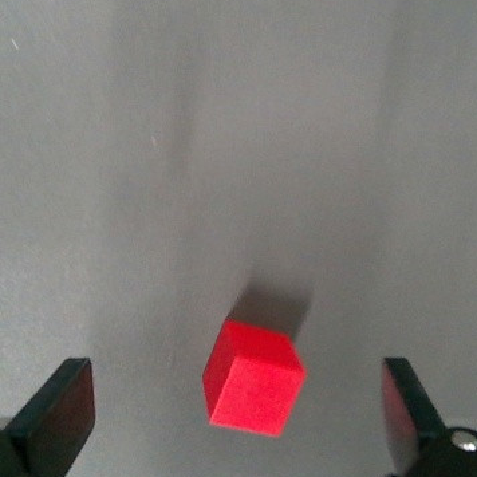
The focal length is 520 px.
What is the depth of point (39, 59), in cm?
20.9
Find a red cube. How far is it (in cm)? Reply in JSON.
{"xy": [255, 371], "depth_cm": 22.2}
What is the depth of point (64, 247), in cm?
22.9
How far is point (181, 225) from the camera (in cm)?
23.9
